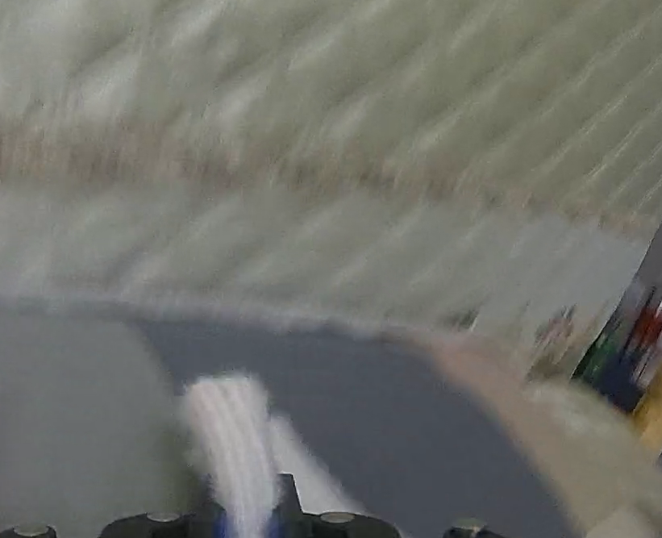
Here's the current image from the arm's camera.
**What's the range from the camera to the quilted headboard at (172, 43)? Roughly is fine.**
around 10 in

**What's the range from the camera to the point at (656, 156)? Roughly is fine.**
around 22 in

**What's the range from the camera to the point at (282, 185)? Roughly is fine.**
around 13 in

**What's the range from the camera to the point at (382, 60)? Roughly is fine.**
around 13 in

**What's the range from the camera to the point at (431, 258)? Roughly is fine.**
around 16 in

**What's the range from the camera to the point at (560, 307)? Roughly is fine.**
around 23 in

